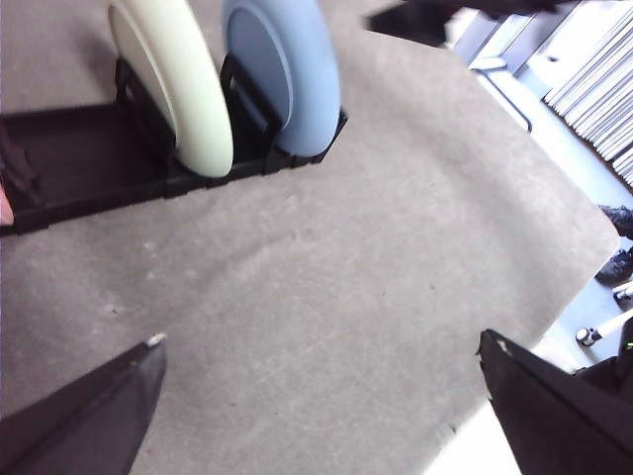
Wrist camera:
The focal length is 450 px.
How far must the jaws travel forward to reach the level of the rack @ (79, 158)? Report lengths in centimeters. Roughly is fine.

31

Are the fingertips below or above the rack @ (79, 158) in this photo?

below

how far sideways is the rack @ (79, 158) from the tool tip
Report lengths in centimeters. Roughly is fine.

23 to the left

